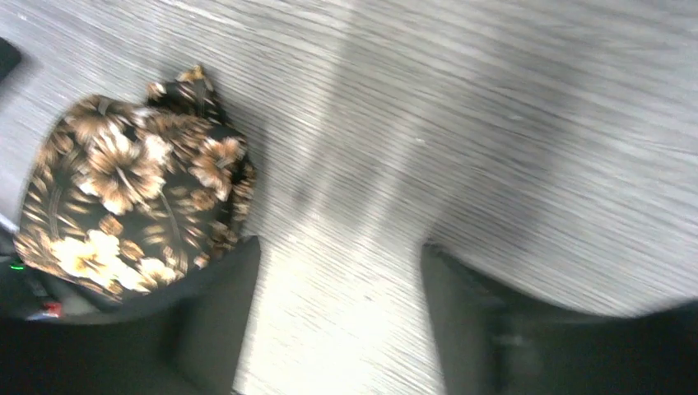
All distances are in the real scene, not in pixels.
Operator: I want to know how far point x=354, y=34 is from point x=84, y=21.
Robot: Roughly 6.1 inches in a straight line.
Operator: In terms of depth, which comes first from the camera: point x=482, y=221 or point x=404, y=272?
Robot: Point x=482, y=221, it seems.
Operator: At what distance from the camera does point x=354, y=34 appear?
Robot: 5.0 inches, roughly.
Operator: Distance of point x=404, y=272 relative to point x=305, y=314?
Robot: The distance is about 2.9 inches.
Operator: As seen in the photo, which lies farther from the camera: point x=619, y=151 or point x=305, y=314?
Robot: point x=305, y=314
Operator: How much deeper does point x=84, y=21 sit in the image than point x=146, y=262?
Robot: 1.7 inches, approximately.
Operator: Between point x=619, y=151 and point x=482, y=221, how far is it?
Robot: About 1.9 inches.
